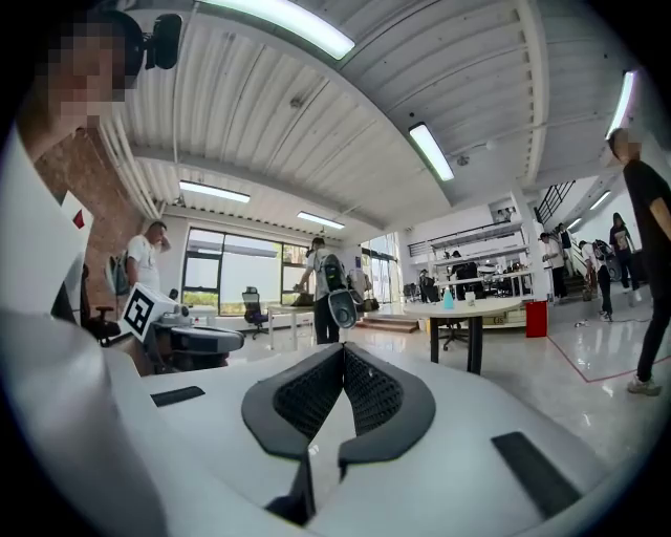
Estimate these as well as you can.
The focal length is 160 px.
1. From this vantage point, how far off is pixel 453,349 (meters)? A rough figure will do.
About 1.89 m.
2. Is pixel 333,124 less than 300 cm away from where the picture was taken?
yes
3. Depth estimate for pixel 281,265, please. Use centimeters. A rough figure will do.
465 cm, roughly.
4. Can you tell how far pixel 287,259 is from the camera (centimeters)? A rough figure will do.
480 cm from the camera.
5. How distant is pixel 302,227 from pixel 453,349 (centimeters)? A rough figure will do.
It comes to 459 cm.
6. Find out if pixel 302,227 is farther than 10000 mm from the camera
no
